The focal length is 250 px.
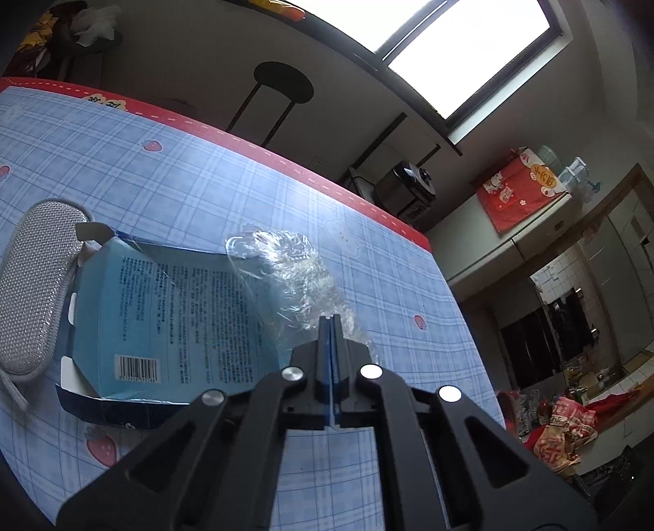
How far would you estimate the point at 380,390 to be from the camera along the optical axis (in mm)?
64

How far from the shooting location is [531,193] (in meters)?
1.137

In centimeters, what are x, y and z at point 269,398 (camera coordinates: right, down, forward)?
(-1.6, 3.7, 6.1)

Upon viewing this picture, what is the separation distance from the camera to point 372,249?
1.295ft

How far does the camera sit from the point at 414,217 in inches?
48.24

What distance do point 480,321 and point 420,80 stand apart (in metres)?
2.641

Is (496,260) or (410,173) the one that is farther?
(496,260)

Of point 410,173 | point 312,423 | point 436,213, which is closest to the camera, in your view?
point 312,423

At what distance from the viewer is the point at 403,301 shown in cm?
37.1

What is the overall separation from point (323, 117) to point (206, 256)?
1147 millimetres

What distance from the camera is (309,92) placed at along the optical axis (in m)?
0.776

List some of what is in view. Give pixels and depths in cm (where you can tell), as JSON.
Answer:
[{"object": "clear plastic container", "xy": [286, 278]}, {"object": "flattened blue carton", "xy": [164, 323], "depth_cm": 14.1}, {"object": "grey mesh pouch", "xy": [37, 286]}]

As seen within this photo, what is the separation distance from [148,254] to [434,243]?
72.42 inches

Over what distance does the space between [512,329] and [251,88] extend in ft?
12.017

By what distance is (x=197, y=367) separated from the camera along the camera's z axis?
0.473 feet

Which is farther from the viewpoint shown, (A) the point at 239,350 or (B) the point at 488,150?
(B) the point at 488,150

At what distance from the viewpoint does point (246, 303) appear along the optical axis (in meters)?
0.182

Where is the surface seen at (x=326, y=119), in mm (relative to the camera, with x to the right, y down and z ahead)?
(-1, -705, 1094)
